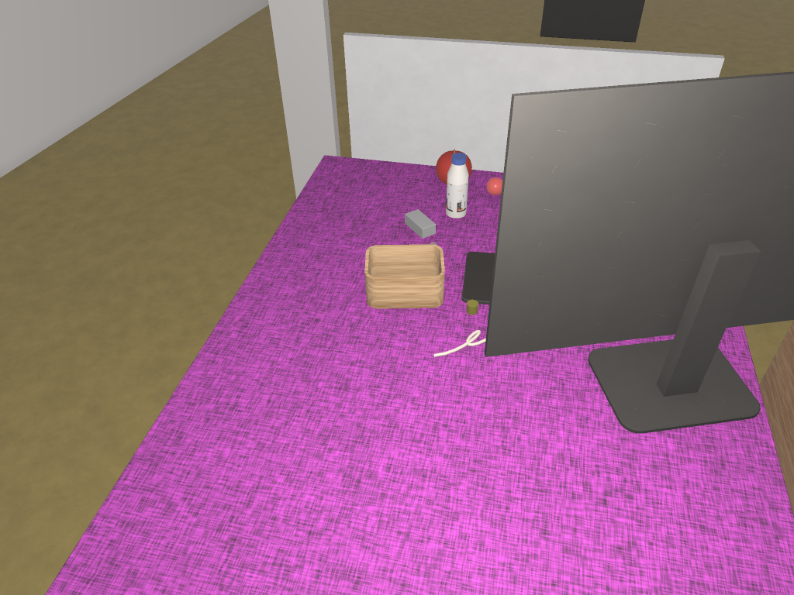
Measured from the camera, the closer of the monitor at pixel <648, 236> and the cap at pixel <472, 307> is the monitor.
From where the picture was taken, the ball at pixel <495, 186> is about 139.8 cm away.
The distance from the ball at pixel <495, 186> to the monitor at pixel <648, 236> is 64.0 cm.
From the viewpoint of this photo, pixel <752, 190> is 76.5 cm away.
